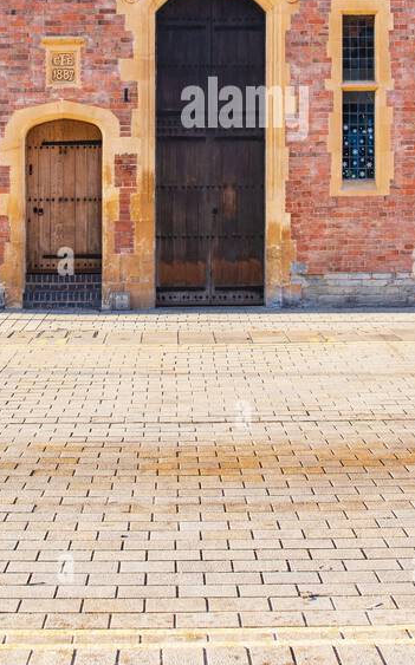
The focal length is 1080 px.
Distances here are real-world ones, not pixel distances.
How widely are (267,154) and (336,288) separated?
8.25ft

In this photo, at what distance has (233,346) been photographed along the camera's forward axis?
574 inches

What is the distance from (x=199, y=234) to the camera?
1838cm

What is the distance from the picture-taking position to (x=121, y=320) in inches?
665

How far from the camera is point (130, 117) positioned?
1762 centimetres

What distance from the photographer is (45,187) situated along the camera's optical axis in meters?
18.4

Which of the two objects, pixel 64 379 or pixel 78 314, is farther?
pixel 78 314

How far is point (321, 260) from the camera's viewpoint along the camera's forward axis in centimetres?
1795

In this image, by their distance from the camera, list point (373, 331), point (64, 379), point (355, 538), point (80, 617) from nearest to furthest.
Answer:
point (80, 617), point (355, 538), point (64, 379), point (373, 331)

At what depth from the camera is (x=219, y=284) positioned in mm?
18489

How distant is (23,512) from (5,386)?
15.2 ft

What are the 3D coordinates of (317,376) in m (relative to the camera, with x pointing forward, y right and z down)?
(12.44, 1.25, 0.48)

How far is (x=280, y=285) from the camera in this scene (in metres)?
18.0

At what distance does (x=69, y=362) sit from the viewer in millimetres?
13556

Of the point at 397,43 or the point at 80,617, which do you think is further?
the point at 397,43

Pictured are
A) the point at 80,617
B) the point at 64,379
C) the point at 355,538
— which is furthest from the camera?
the point at 64,379

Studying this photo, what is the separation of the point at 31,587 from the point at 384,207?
1282 cm

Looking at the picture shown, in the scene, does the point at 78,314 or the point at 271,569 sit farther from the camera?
the point at 78,314

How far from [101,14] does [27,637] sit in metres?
13.8

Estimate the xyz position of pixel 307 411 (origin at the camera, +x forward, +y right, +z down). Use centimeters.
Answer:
(1062, 97, 74)

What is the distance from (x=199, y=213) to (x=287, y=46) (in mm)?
3196

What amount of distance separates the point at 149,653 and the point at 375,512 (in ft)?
8.75

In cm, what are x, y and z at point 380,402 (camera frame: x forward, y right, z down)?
(1101, 173, 68)
